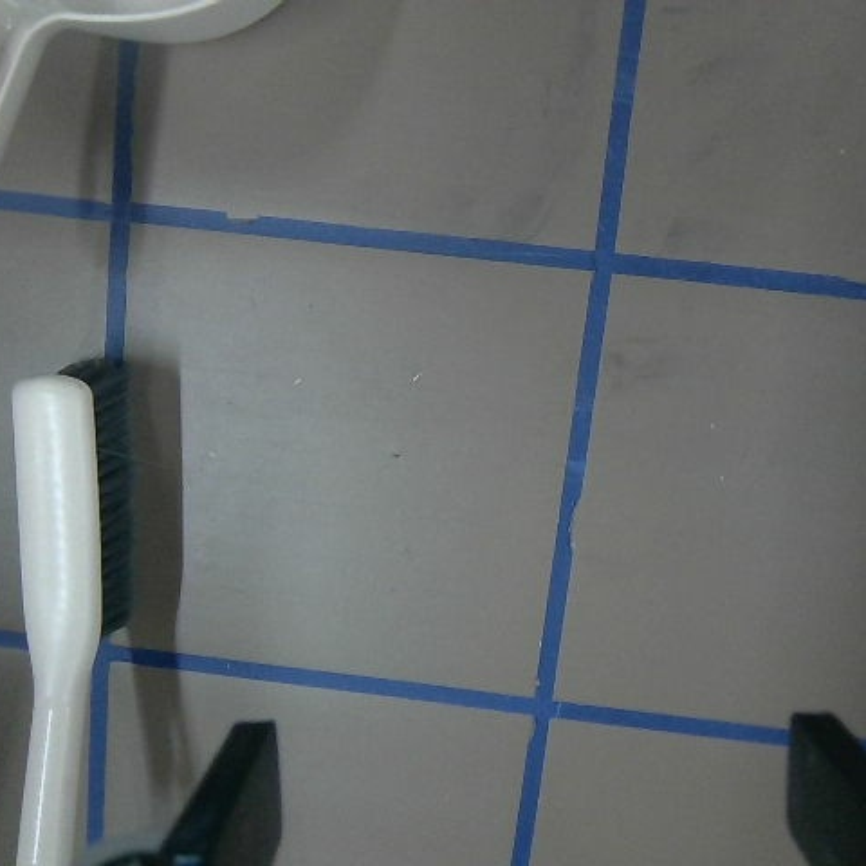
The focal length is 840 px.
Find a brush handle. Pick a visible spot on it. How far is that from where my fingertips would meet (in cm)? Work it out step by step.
Where the fingertips would meet: pixel (531, 737), depth ≈ 16.0 cm
Brush handle: pixel (58, 500), depth ≈ 39.3 cm
Forward = object depth - fingertip depth = 39.3 - 16.0 = 23.3 cm
Right of the fingertips ≈ -20.4 cm
Down from the fingertips ≈ -2.7 cm
Total distance = √(forward² + right² + down²) = √(23.3² + (-20.4)² + (-2.7)²) = 31.1 cm
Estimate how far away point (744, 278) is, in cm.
41.3
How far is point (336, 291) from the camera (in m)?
0.42
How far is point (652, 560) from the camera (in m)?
0.44
